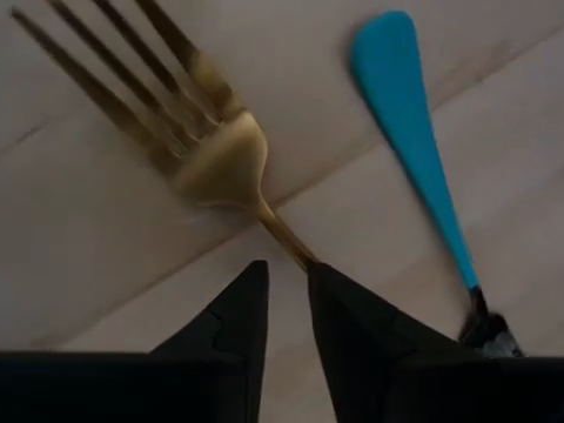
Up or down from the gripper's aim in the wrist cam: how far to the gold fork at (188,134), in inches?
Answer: 1.6in up
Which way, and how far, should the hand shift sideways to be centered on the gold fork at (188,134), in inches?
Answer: 1.1in left
